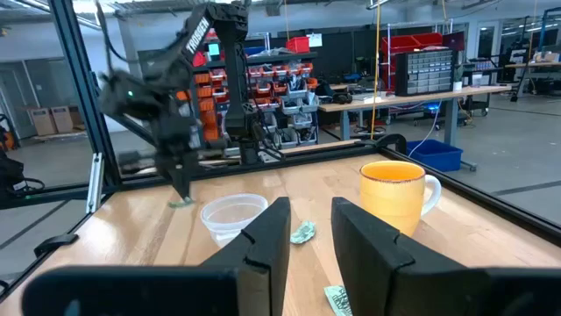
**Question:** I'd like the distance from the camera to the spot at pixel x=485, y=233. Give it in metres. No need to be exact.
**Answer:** ~0.41 metres

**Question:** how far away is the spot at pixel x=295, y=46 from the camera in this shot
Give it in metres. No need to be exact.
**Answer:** ~2.62 metres

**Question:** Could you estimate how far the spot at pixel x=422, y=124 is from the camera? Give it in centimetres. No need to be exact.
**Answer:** ~482 centimetres

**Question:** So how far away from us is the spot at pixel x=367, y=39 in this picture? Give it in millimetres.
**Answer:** ~4008 millimetres

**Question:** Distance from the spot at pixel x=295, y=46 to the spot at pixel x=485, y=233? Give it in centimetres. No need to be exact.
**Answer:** ~251 centimetres

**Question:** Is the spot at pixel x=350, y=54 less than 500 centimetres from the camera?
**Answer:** yes

